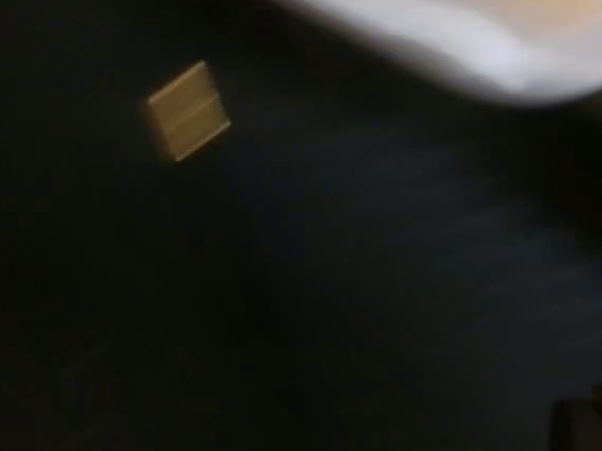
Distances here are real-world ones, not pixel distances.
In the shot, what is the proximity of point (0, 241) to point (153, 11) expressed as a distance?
7.4 centimetres

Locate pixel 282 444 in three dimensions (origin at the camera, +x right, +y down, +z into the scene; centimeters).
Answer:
(-0.5, 6.2, 27.1)

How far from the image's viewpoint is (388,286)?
273 millimetres

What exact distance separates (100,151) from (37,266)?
3.5cm

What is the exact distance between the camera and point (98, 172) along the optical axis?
0.875ft

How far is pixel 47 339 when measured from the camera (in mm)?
266

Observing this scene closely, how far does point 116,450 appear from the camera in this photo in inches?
10.56

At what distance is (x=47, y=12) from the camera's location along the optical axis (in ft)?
0.87

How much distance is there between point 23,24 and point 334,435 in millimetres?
141

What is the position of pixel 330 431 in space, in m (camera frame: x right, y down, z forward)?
(0.008, 0.059, 0.272)

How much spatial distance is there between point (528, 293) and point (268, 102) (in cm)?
9.3

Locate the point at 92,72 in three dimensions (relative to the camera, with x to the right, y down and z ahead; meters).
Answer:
(-0.056, -0.042, 0.266)

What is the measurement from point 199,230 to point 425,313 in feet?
0.22

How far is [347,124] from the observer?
0.27m

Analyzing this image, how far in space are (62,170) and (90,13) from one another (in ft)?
0.14

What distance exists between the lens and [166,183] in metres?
0.27

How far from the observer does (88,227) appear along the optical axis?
0.27 metres

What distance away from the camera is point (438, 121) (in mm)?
271
